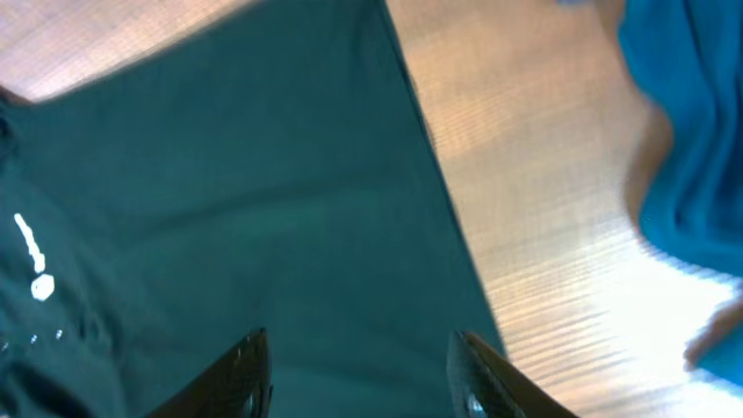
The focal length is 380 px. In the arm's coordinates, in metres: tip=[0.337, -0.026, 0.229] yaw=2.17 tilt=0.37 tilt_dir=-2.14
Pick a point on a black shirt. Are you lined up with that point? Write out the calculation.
Black shirt: pixel (257, 199)
Spot straight below the gripper: (411, 223)
Error right in the picture ≈ -0.144 m
Error up in the picture ≈ 0.020 m
Picture right, in the arm's axes = (cos(yaw), sin(yaw)) = (cos(2.17), sin(2.17)) = (-0.564, 0.826)
Picture up, in the arm's axes = (-sin(yaw), cos(yaw)) = (-0.826, -0.564)
Move = error right * picture right + error up * picture up = -0.144 * (-0.564, 0.826) + 0.020 * (-0.826, -0.564) = (0.065, -0.130) m
Target = tip + move = (0.337, -0.026) + (0.065, -0.130) = (0.402, -0.156) m
Distance to move = sqrt(0.065^2 + (-0.130)^2) = 0.145 m
Lined up (within 0.02 m)? 0.145 >= 0.02, so no
